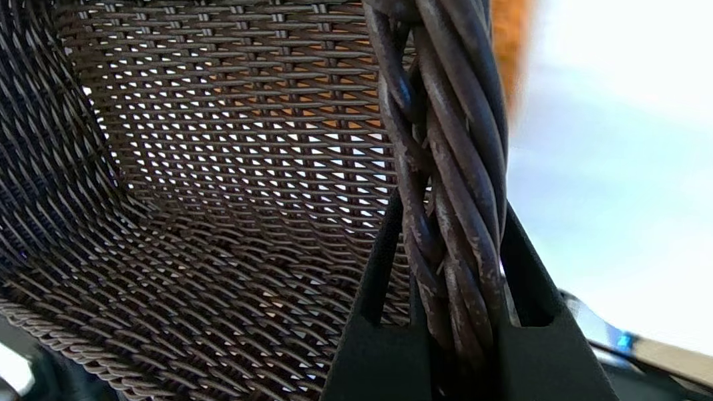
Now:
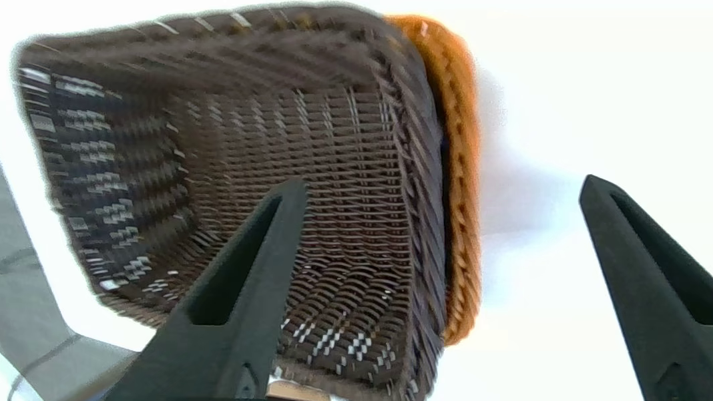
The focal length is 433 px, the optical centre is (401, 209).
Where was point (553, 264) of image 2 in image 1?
[572, 121]
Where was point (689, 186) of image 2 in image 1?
[706, 47]
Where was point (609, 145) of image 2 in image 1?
[640, 6]
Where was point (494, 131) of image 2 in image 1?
out of view
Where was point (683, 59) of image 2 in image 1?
out of view
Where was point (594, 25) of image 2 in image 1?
out of view
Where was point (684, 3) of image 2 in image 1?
out of view
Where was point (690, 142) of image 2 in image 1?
out of view
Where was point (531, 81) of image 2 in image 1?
out of view
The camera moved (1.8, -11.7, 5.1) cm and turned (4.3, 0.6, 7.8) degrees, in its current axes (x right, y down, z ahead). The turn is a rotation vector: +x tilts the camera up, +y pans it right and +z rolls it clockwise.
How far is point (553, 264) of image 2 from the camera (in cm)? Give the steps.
Match in image 1: (572, 121)
Lens distortion: small
With the camera's turn undone = (572, 121) rotated by (-4.3, -0.6, -7.8) degrees = (553, 133)
Disparity in y = 133 − 264 = -131 px
Pixels from centre = 133 − 209 = -76 px
Depth = (focal length × move down − pixels from centre × move ahead) / disparity = (433 × (-11.7) − (-76) × 5.1) / (-131) = (-5066.1 − (-387.6)) / (-131) = -4678.5 / (-131) = 35.7 cm
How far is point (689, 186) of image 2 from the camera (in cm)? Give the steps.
Match in image 1: (706, 47)
Lens distortion: small
With the camera's turn undone = (706, 47) rotated by (-4.3, -0.6, -7.8) degrees = (669, 46)
Disparity in y = 46 − 186 = -140 px
Pixels from centre = 46 − 209 = -163 px
Depth = (focal length × move down − pixels from centre × move ahead) / disparity = (433 × (-11.7) − (-163) × 5.1) / (-140) = (-5066.1 − (-831.3)) / (-140) = -4234.8 / (-140) = 30.2 cm
